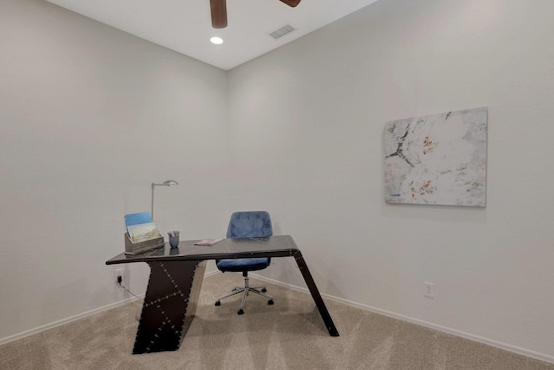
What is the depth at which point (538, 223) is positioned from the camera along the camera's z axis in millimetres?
1794

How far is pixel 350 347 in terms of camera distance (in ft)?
6.74

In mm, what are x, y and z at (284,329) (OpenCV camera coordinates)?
(78, 1294, 2366)

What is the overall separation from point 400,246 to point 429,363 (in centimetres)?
93

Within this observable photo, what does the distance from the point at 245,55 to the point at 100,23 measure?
1.62m

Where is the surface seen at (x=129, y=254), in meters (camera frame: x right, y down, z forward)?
(-1.19, 0.56, 2.23)

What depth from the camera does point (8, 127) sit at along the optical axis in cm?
244

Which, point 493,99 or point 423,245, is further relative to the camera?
point 423,245

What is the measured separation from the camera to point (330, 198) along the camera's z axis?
117 inches

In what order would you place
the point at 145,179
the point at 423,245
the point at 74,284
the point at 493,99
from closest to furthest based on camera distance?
the point at 493,99 → the point at 423,245 → the point at 74,284 → the point at 145,179

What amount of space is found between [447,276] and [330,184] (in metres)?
1.40

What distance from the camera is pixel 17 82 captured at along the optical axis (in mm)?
2490

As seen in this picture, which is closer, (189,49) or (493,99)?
(493,99)

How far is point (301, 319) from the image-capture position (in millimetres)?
2529

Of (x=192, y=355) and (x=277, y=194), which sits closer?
(x=192, y=355)

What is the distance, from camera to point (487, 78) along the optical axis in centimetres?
199

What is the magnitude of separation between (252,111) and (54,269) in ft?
9.25

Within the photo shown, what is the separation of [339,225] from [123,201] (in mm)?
2430

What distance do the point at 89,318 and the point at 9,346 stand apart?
1.82ft

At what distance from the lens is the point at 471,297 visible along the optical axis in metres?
2.07

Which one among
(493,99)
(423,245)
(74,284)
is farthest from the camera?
(74,284)

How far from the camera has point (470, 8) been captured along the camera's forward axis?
206 cm

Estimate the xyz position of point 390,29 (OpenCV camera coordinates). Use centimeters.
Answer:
(110, -149, 250)
